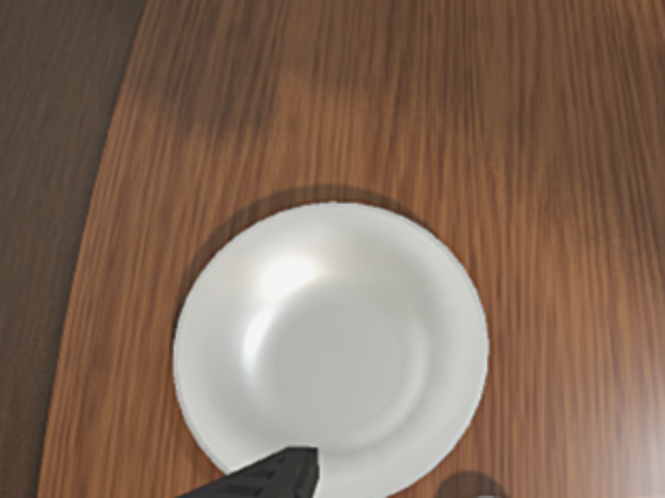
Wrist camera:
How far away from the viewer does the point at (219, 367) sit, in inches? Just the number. 17.8
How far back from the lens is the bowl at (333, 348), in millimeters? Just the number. 458
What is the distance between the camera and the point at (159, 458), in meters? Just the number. 0.453
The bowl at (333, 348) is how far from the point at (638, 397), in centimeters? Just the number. 18.4
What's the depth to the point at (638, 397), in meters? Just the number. 0.414
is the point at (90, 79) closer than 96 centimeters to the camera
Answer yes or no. no
